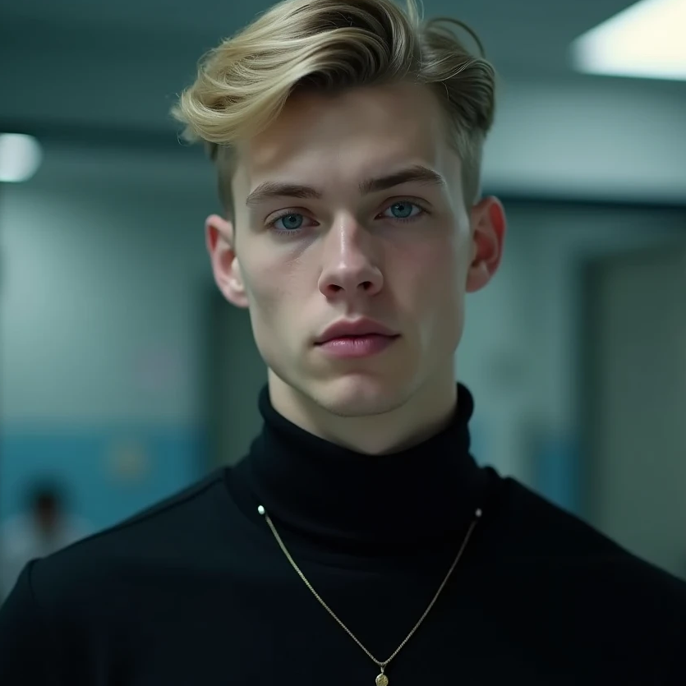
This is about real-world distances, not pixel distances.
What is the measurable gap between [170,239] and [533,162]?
2417 millimetres

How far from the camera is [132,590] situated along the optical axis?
2.73ft

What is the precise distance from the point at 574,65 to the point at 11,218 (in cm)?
288

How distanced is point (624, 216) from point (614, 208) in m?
0.05

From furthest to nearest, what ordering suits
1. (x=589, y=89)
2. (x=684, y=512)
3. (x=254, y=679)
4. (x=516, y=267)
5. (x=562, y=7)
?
(x=516, y=267), (x=684, y=512), (x=589, y=89), (x=562, y=7), (x=254, y=679)

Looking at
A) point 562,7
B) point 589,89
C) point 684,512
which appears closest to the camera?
point 562,7

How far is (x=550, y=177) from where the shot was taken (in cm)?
243

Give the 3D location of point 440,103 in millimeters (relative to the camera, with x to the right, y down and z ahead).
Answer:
(87, -212, 840)

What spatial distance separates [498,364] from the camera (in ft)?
14.4

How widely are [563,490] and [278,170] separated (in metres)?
3.76

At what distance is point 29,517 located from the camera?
3.49 metres

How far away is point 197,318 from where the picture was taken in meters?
4.45

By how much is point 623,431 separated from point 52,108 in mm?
2733

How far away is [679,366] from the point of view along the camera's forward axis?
11.5 ft

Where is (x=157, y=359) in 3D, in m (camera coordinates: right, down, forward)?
(-0.86, 0.08, 4.41)

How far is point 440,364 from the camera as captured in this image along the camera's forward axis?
0.85 metres

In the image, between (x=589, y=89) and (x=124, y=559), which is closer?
(x=124, y=559)

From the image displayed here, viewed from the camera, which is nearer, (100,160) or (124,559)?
(124,559)

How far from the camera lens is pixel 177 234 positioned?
4.47 meters

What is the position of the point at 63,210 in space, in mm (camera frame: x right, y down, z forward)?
(-1268, -601, 4334)

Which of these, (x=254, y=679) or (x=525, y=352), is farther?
(x=525, y=352)

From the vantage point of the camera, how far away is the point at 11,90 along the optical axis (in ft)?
6.85

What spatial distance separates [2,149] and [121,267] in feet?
3.38
